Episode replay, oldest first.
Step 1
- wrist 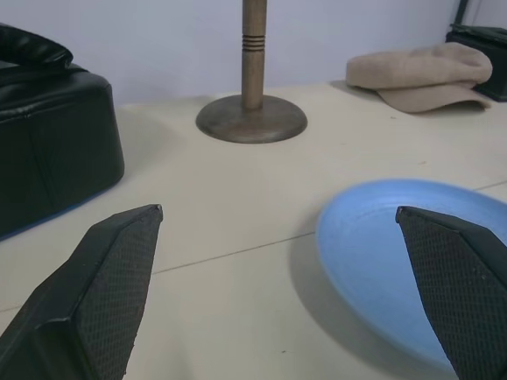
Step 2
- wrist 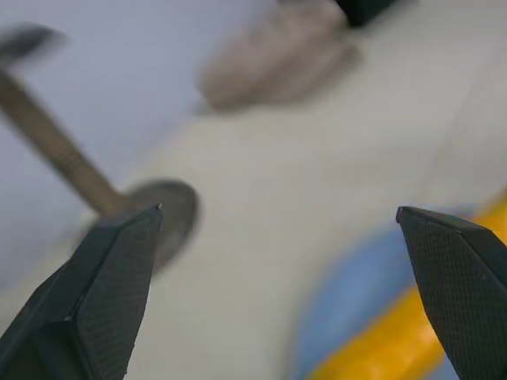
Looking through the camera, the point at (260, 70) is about 41 cm away.
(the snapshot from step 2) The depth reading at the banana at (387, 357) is 17 cm.
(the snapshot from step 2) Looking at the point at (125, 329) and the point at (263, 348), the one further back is the point at (263, 348).
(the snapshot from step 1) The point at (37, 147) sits 27 cm from the camera.
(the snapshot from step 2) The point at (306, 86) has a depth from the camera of 40 cm.
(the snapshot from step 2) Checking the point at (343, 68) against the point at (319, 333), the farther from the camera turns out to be the point at (343, 68).
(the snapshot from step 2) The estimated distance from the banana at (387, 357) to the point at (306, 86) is 31 cm.
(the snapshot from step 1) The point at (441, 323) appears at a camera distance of 8 cm.
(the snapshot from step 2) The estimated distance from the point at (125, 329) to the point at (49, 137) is 25 cm.
